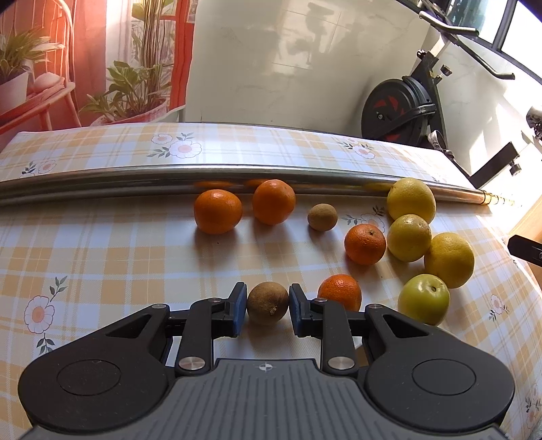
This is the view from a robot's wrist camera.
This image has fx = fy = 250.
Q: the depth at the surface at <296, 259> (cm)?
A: about 20.9 centimeters
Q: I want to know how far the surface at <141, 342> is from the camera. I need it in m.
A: about 0.065 meters
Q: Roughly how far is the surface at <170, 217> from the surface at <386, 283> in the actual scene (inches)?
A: about 7.9 inches
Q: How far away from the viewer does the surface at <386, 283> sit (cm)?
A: about 21.1 centimeters
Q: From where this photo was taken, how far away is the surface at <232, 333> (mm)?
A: about 100 millimeters
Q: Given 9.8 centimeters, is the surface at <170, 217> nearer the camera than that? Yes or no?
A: no
